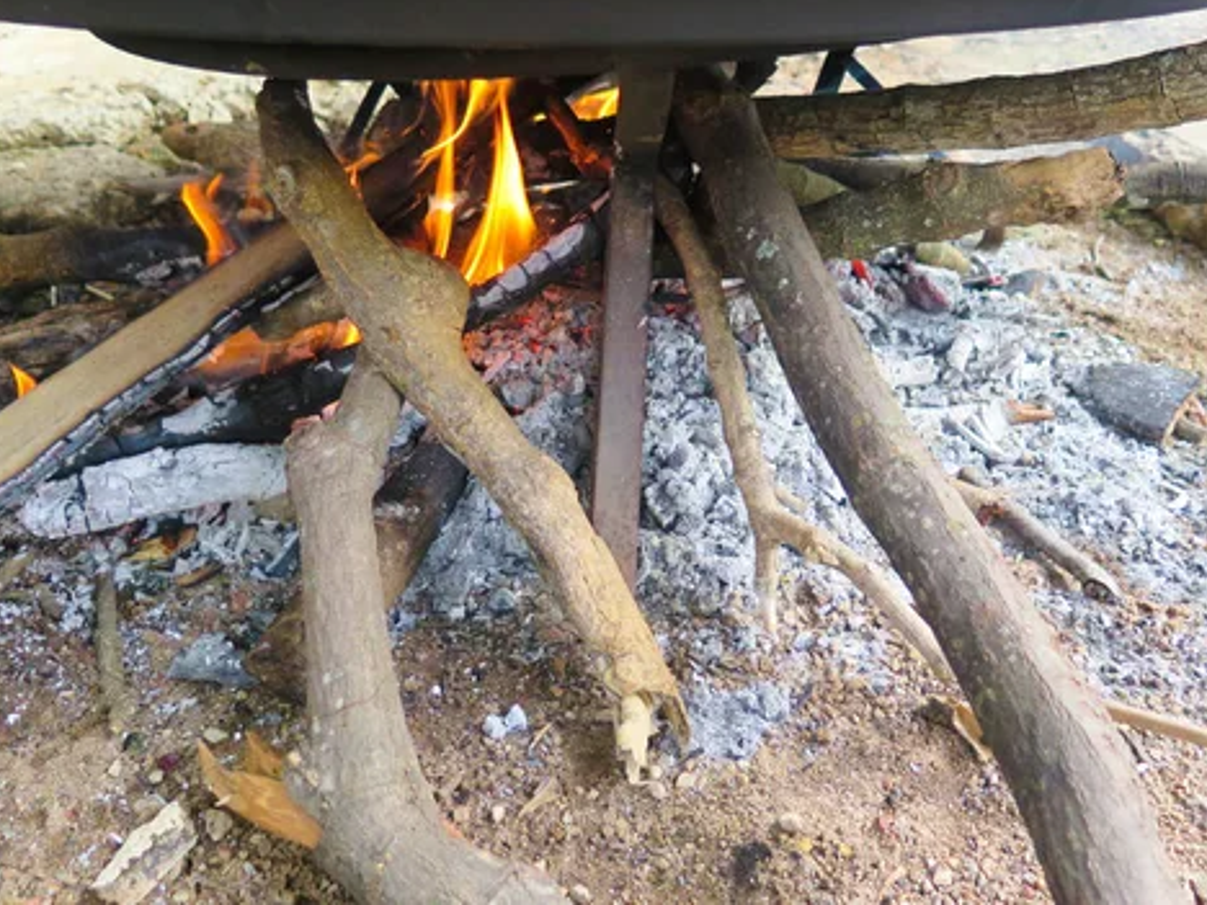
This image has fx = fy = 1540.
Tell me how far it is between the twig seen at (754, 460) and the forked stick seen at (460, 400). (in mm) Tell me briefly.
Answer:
Roughly 156 mm.
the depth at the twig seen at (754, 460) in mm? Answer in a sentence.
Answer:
It's roughly 796 mm from the lens.
